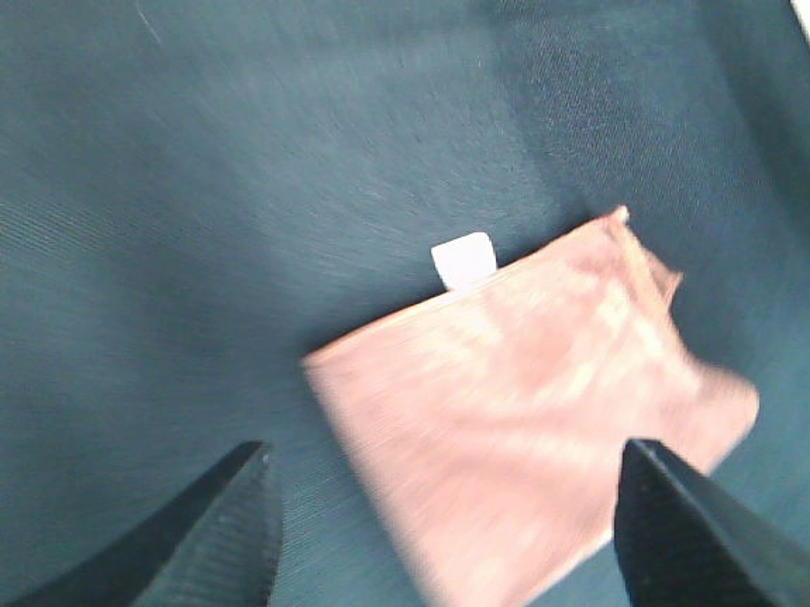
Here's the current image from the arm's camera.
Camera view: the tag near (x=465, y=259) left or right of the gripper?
Right, that's it.
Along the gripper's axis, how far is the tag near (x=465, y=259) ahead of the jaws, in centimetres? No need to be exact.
Still 24cm.
